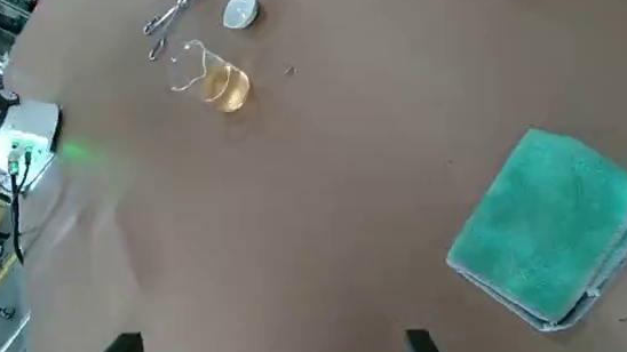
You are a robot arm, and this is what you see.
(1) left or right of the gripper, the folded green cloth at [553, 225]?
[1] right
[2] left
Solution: 1
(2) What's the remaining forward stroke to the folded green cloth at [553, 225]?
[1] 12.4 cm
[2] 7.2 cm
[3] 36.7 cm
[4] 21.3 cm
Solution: 4
